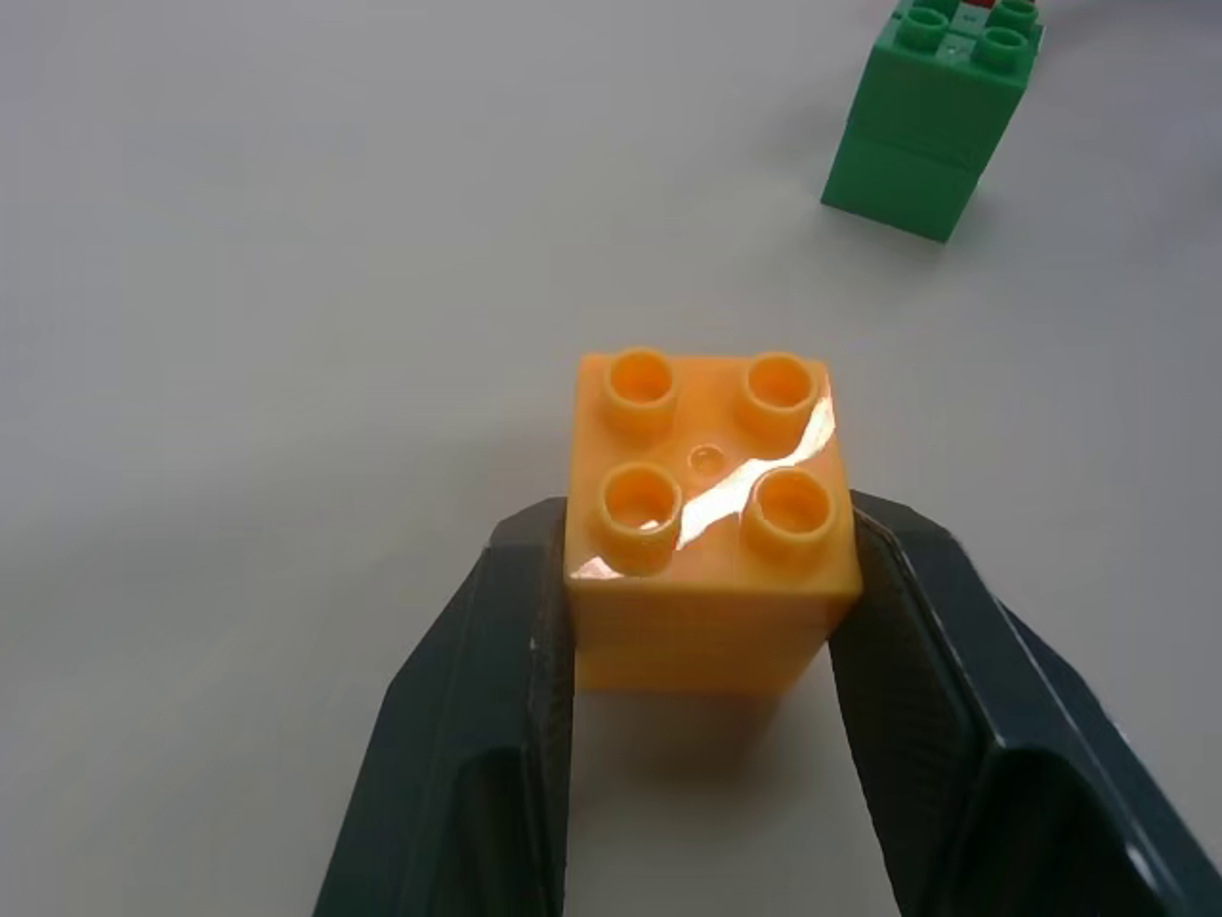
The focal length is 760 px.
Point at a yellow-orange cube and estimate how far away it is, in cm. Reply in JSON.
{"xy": [711, 554], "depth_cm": 8.2}
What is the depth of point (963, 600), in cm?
6.8
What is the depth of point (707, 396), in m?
0.09
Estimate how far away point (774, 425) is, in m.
0.09
